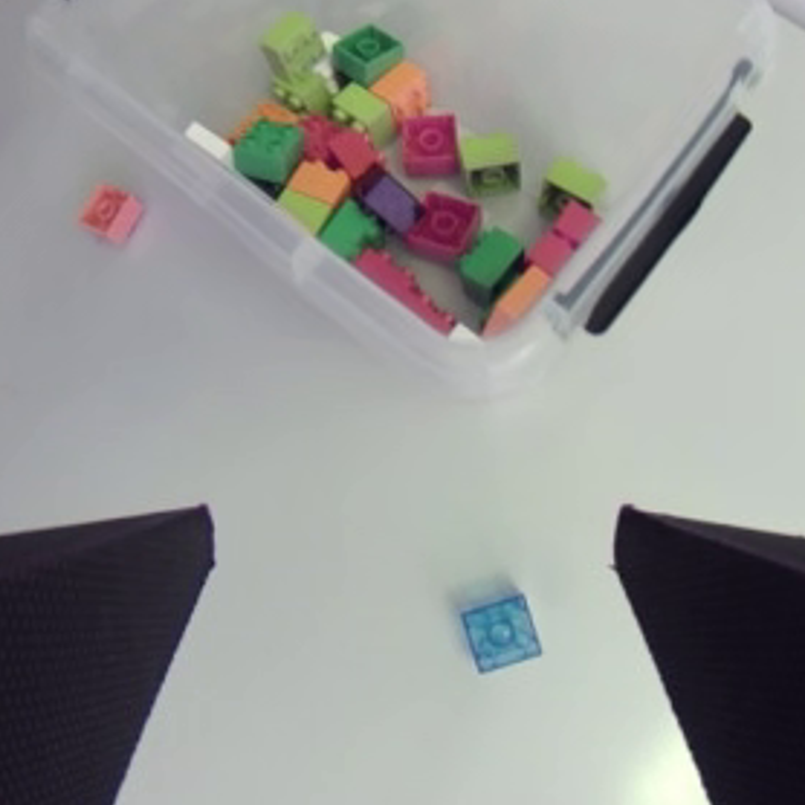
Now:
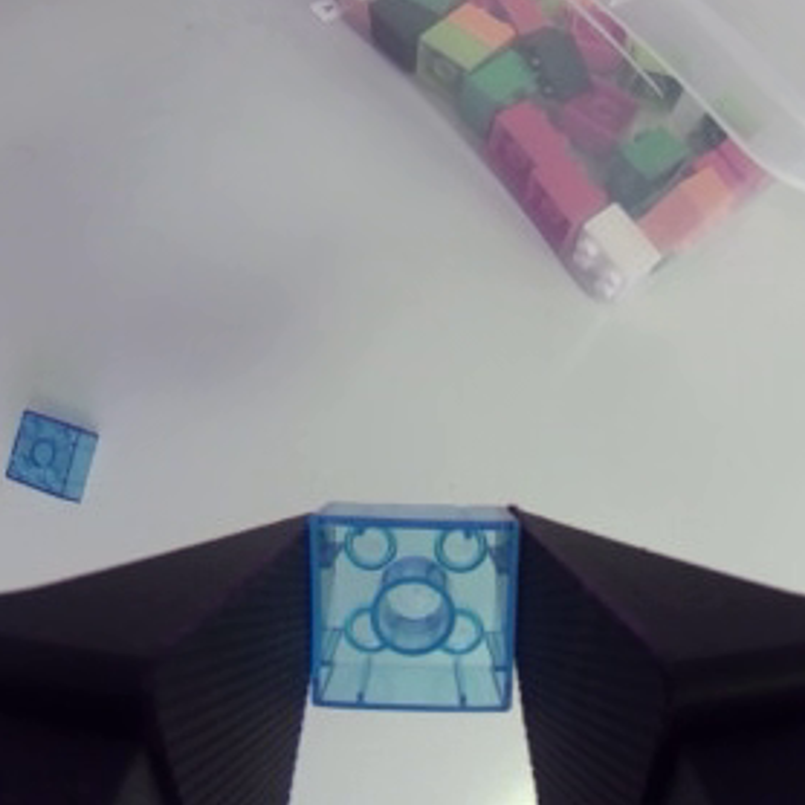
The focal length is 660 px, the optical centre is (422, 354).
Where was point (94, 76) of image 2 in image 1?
[39, 310]
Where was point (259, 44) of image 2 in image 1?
[156, 247]
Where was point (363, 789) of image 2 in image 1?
out of view
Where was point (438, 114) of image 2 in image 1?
hidden
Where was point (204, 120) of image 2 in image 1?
[131, 331]
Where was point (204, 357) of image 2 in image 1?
hidden
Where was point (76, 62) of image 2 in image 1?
[22, 299]
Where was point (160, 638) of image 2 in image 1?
on the gripper
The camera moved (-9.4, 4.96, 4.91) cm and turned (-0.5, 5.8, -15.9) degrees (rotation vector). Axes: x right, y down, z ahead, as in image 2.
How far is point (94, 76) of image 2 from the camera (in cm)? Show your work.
Same point in image 1: (39, 310)
Lens distortion: too large to triangulate
Estimated depth ≈ 32.1 cm
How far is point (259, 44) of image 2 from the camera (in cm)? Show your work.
Same point in image 1: (156, 247)
Lens distortion: too large to triangulate
Estimated depth ≈ 33.1 cm
